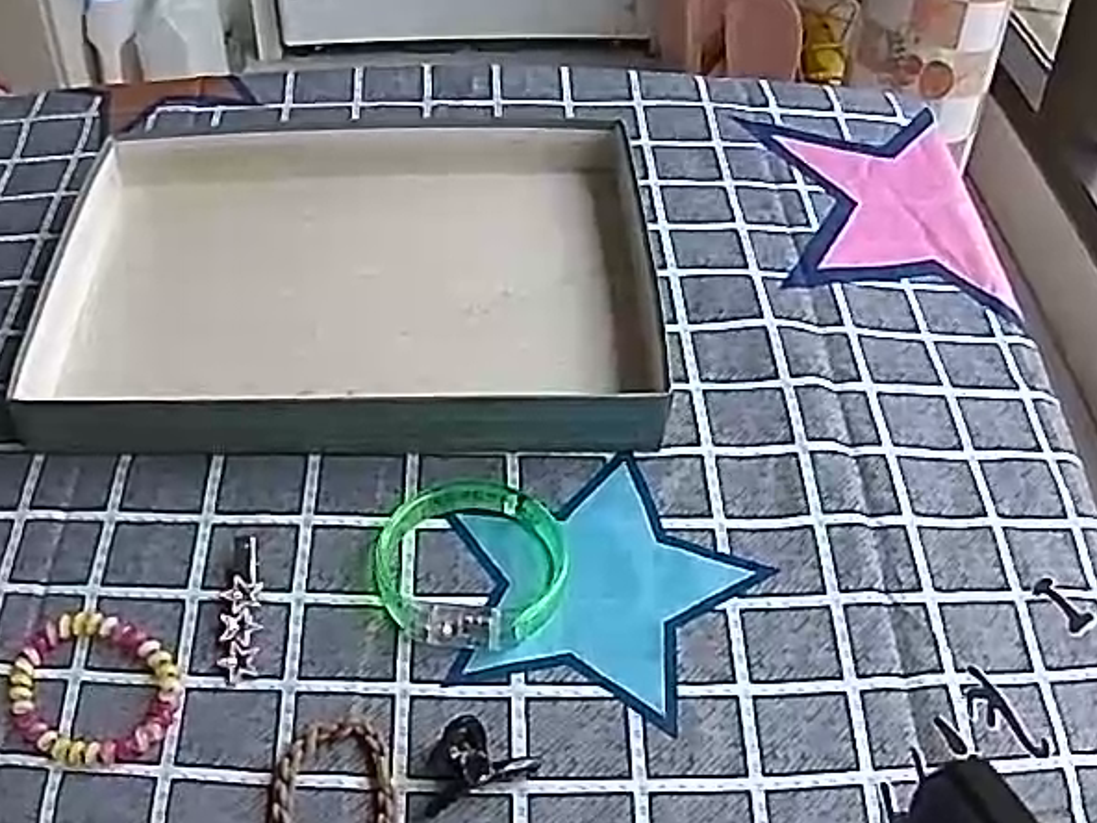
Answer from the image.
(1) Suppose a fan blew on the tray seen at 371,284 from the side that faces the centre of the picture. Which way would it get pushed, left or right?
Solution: Left
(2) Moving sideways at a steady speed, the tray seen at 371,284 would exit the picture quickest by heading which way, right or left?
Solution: Left
